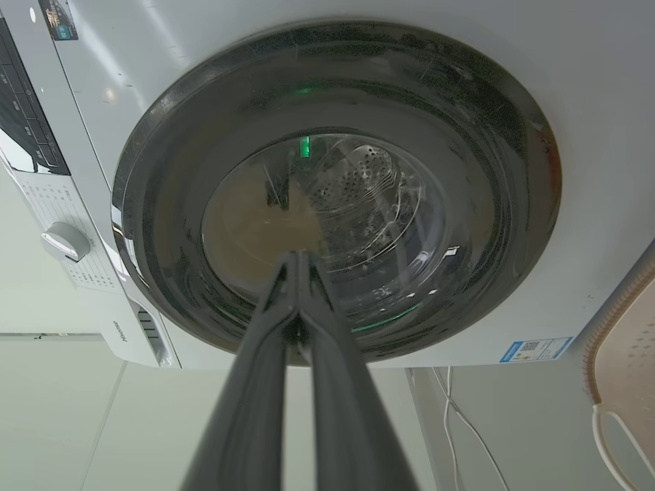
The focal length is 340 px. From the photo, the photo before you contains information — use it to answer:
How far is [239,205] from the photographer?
0.409 meters

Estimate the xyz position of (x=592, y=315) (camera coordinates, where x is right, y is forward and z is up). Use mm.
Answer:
(437, 593, -116)

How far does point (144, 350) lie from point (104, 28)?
19.33 inches

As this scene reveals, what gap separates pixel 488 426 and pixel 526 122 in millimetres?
914

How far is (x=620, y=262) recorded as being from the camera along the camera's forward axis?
521 mm

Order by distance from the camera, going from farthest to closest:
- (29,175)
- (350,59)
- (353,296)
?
(353,296) > (29,175) > (350,59)

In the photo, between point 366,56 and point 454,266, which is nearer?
point 366,56

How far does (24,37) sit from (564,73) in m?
0.532

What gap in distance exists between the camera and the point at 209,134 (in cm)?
30.7

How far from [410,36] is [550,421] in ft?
2.616

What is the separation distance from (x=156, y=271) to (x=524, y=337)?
60.0cm

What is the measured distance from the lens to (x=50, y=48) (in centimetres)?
30.2

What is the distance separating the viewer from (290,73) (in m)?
0.282

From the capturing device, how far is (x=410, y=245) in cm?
48.3

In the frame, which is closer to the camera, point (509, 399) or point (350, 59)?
point (350, 59)

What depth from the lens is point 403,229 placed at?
47.2 centimetres

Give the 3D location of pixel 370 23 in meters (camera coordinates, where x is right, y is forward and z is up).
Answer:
(0.035, 0.280, 0.184)

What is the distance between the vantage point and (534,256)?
0.435 metres

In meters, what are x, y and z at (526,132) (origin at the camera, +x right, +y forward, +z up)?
(0.185, 0.331, 0.106)

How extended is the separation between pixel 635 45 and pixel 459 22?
18.0 centimetres

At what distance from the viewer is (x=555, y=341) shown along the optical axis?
63.0 centimetres

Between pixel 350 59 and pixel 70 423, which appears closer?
pixel 350 59

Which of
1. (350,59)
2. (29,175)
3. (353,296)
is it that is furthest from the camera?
(353,296)
